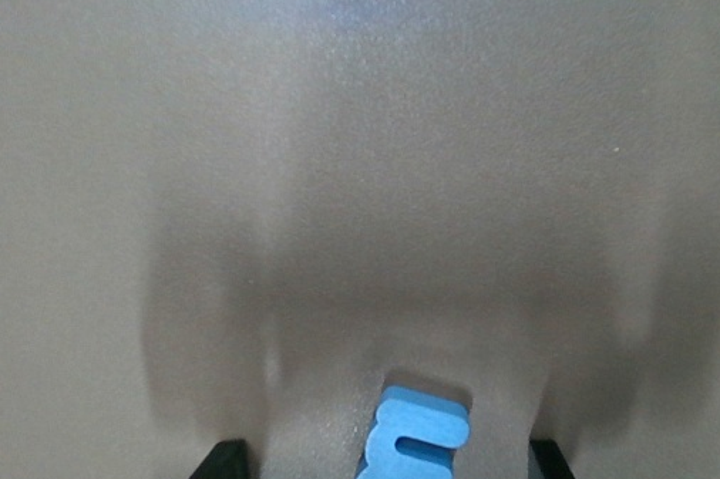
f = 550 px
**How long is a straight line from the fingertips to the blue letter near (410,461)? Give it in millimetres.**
Roughly 28 mm.

